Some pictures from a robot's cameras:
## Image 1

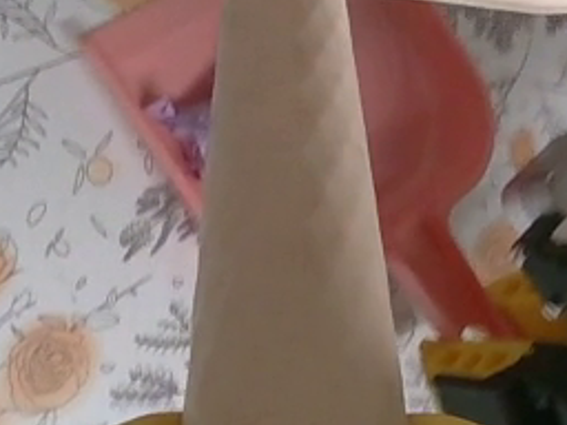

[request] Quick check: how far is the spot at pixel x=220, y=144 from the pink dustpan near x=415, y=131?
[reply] 255 millimeters
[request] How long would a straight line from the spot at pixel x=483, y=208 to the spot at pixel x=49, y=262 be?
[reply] 209 millimeters
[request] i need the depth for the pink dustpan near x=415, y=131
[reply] 355 millimeters
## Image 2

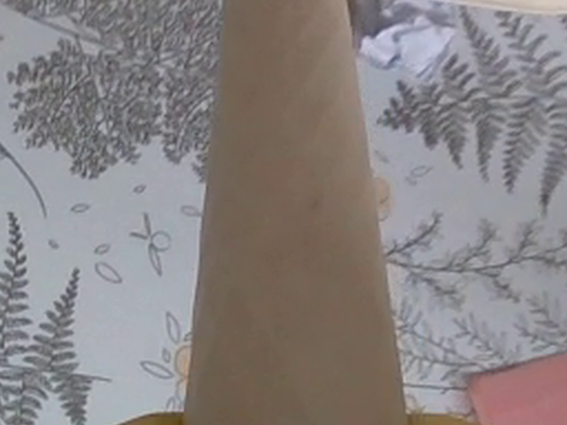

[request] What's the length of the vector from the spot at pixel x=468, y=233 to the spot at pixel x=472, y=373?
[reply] 54 millimeters
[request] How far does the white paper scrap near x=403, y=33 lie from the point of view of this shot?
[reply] 306 millimeters
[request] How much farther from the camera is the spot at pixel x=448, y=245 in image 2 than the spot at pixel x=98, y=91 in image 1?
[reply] 52 millimeters
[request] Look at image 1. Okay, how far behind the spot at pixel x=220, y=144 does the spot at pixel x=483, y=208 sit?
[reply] 293 millimeters
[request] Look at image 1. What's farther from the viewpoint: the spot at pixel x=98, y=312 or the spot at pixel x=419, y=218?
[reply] the spot at pixel x=419, y=218
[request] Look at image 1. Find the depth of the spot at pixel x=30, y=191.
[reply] 276 millimeters
